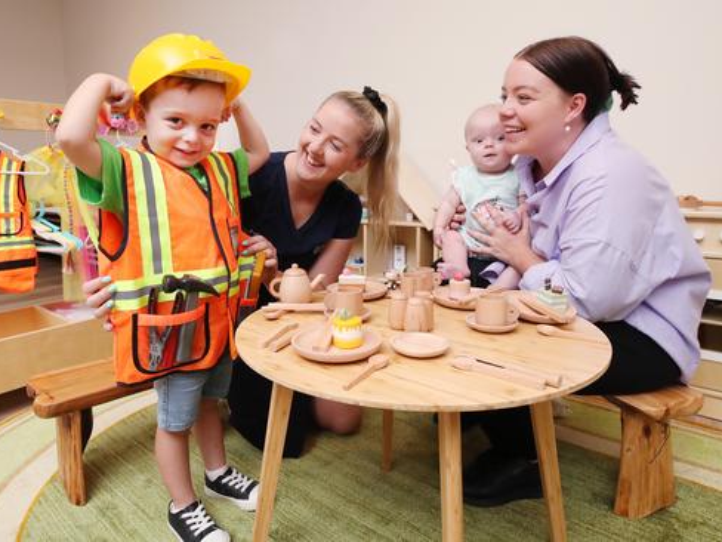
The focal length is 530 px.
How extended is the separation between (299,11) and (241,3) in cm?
63

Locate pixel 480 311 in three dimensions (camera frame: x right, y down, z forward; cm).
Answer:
(28, 9, 123)

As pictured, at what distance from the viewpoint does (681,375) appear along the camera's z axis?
1495mm

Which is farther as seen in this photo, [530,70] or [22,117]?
[22,117]

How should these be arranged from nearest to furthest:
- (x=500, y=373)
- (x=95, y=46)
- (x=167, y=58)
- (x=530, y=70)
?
1. (x=500, y=373)
2. (x=167, y=58)
3. (x=530, y=70)
4. (x=95, y=46)

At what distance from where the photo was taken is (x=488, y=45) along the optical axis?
279 centimetres

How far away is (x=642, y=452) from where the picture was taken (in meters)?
1.49

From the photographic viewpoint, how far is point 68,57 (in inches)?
234

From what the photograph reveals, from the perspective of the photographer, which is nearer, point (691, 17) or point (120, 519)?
point (120, 519)

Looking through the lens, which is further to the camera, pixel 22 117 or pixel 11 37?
pixel 11 37

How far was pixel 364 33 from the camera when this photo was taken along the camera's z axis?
3254 millimetres

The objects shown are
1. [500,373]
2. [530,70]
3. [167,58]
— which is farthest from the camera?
[530,70]

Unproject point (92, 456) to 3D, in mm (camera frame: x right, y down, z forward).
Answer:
(-970, 671, 1893)

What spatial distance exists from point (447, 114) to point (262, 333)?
219 cm

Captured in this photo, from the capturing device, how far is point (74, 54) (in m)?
5.84

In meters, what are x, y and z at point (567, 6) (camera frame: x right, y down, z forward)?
(0.98, -1.26, 2.53)

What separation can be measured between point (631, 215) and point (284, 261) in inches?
43.9

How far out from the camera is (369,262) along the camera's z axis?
3018 millimetres

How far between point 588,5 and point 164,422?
252 centimetres

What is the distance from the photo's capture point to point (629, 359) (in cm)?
142

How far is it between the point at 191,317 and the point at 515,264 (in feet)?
3.19

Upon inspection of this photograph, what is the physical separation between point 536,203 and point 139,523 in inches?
61.1

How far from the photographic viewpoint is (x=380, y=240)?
2.23m
